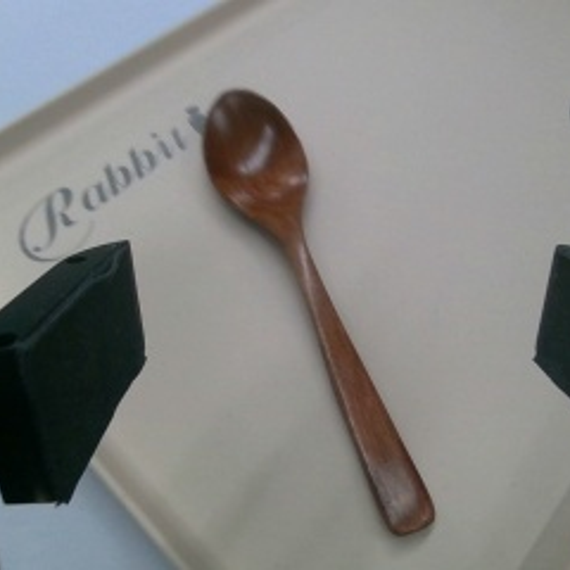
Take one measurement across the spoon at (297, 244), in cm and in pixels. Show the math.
Real size ≈ 18.2 cm
Endpoints: (223, 96), (433, 517)
Size in the image = √((433 − 223)² + (517 − 96)²) = 470 px
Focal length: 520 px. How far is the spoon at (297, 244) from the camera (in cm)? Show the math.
Depth = focal length × real size ÷ size in the image = 520 × 18.2 ÷ 470 = 20.1 cm
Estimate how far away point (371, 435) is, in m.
0.17
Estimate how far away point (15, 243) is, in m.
0.21
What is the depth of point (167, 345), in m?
0.19
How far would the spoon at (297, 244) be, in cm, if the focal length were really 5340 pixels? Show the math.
Depth = focal length × real size ÷ size in the image = 5340 × 18.2 ÷ 470 = 206.8 cm
